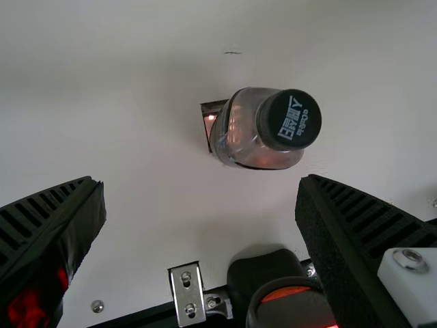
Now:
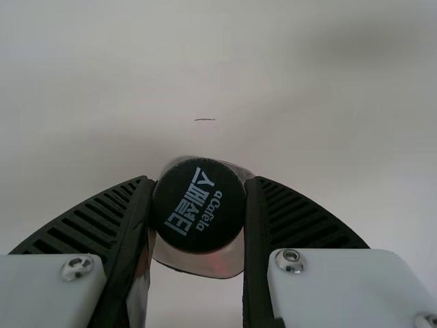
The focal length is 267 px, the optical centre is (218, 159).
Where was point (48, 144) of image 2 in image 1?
[82, 76]
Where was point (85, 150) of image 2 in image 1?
[121, 83]
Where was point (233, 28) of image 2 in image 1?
out of view
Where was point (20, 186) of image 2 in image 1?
[61, 117]
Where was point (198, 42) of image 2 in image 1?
out of view
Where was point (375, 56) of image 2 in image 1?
out of view
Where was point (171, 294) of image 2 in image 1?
[209, 205]
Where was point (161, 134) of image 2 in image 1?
[192, 69]
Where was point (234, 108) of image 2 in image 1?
[257, 46]
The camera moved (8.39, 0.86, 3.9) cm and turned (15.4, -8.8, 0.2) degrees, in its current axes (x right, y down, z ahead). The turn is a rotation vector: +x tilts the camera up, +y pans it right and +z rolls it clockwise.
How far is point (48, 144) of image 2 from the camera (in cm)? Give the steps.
Same point in image 1: (82, 76)
Lens distortion: small
With the camera's turn undone = (82, 76) rotated by (-15.4, 8.8, -0.2) degrees = (135, 153)
Parallax in x = 135 - 48 = 87 px
Pixels from centre = 135 - 218 = -83 px
Depth = (focal length * move right - pixels from centre * move ahead) / parallax = (267 * 8.39 - (-83) * 3.9) / 87 = (2240.13 - (-323.7)) / 87 = 2563.83 / 87 = 29.5 cm
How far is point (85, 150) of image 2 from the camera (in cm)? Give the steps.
Same point in image 1: (121, 83)
Lens distortion: small
With the camera's turn undone = (121, 83) rotated by (-15.4, 8.8, -0.2) degrees = (168, 159)
Parallax in x = 168 - 85 = 83 px
Pixels from centre = 168 - 218 = -50 px
Depth = (focal length * move right - pixels from centre * move ahead) / parallax = (267 * 8.39 - (-50) * 3.9) / 83 = (2240.13 - (-195)) / 83 = 2435.13 / 83 = 29.3 cm
